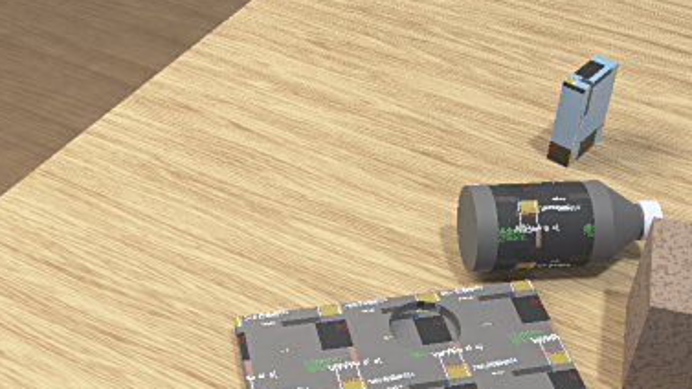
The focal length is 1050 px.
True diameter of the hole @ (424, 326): 0.050 m
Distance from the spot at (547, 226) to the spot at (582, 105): 0.149 m
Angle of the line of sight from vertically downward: 51°
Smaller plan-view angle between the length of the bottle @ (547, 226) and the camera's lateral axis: 7°
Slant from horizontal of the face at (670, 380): 90°
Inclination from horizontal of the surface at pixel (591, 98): 89°
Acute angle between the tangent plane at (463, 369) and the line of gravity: 90°
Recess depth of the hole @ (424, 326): 0.009 m
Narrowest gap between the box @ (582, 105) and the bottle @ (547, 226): 0.077 m
